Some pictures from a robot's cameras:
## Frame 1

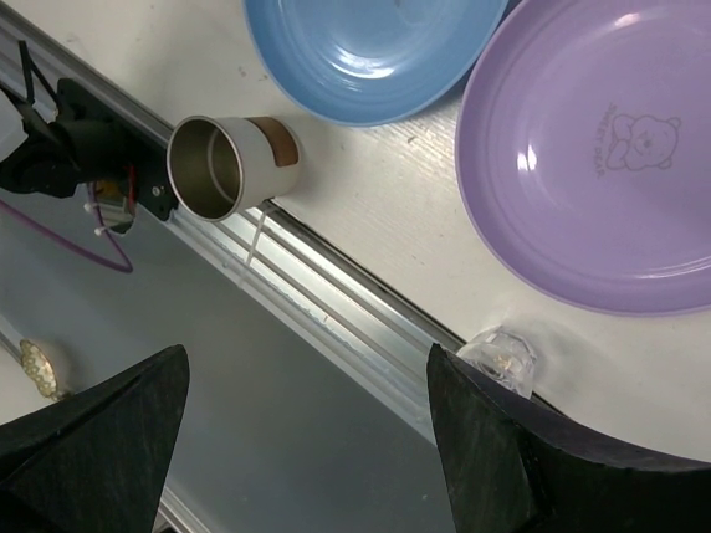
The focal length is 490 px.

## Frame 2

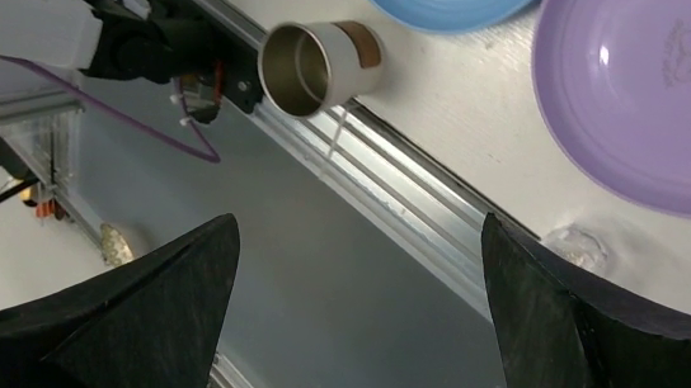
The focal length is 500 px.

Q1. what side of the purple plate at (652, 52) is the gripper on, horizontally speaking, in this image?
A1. left

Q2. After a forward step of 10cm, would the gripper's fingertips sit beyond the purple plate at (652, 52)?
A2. nope

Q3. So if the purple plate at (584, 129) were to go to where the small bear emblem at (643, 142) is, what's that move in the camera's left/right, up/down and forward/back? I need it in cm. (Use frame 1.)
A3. right by 2.6, down by 1.2, back by 1.4

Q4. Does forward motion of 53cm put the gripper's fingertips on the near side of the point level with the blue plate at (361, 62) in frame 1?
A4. nope

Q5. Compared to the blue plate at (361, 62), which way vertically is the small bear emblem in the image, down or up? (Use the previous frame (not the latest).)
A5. down

